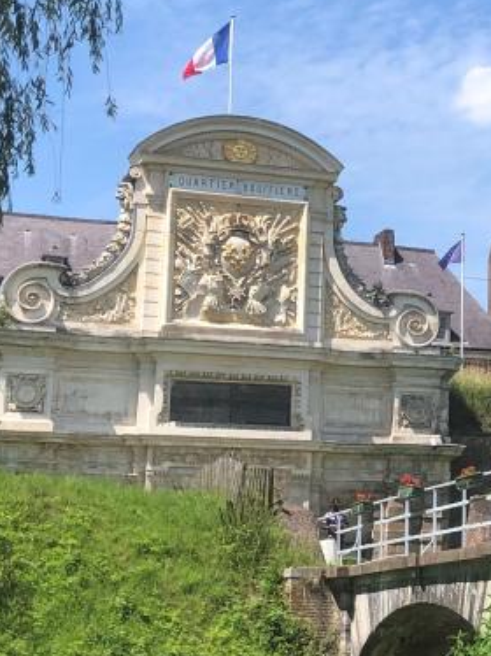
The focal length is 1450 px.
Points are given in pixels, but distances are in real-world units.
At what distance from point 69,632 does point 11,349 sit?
9.87m

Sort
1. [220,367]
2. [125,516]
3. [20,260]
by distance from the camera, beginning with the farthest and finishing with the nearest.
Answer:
[20,260] → [220,367] → [125,516]

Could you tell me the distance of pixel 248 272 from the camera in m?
30.3

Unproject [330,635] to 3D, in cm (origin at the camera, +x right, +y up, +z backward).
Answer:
(127, -462, -2162)

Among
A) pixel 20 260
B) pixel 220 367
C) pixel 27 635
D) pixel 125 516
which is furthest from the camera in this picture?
pixel 20 260

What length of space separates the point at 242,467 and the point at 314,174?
7.85 metres

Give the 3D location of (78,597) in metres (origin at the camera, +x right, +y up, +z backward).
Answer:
(-2.41, -3.89, -21.09)

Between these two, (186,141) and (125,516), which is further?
(186,141)

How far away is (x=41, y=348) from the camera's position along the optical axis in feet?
95.0

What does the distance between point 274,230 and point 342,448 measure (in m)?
4.83

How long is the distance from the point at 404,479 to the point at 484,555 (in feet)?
29.3

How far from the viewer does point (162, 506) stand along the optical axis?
24730 millimetres

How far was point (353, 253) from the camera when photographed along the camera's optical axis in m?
39.4

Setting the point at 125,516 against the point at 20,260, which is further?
the point at 20,260

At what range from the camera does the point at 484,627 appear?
877cm

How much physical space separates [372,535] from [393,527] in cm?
221

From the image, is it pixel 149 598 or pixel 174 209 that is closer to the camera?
pixel 149 598

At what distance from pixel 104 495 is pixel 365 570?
633cm

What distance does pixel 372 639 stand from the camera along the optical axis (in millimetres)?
20290

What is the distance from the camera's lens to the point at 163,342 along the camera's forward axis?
2938 centimetres

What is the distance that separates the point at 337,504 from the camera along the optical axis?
29761mm

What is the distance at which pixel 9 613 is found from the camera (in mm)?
8364

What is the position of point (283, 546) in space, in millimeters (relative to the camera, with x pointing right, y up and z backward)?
(613, -3559, -23573)
